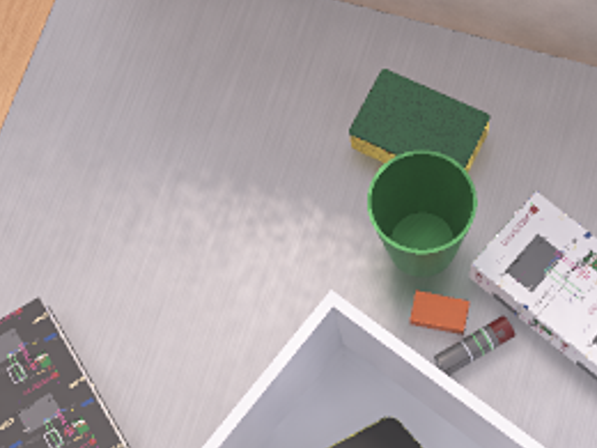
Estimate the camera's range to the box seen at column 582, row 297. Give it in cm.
94.5 cm.
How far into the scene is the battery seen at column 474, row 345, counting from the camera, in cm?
96.1 cm.
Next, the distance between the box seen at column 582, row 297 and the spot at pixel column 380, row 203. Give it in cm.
18.6 cm.
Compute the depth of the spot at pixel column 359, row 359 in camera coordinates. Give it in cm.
98.5 cm.
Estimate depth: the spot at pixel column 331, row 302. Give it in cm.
88.4 cm.
